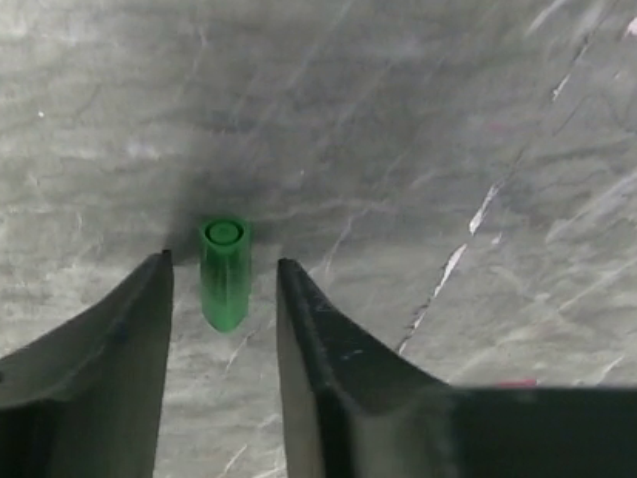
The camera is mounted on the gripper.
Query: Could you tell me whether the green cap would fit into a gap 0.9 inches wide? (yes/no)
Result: yes
